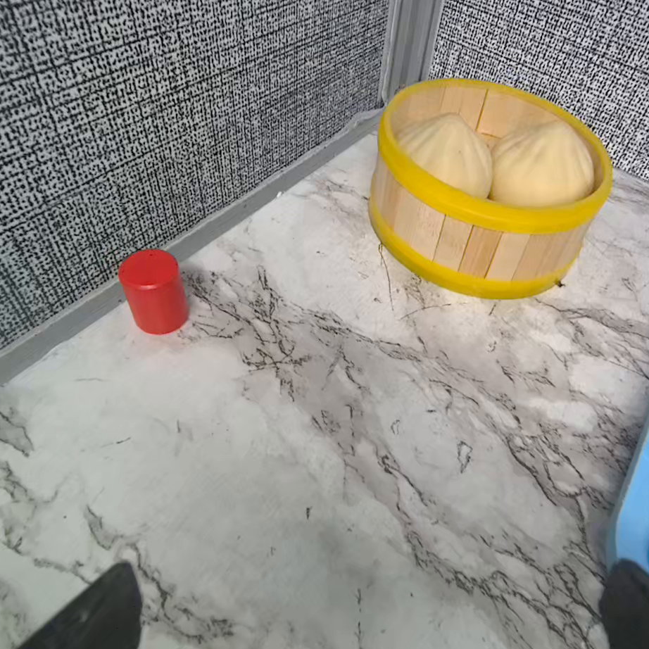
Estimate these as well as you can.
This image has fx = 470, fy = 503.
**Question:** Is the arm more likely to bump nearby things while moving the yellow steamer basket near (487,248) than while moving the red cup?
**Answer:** Yes.

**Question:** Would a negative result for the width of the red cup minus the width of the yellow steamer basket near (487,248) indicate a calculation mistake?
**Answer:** No.

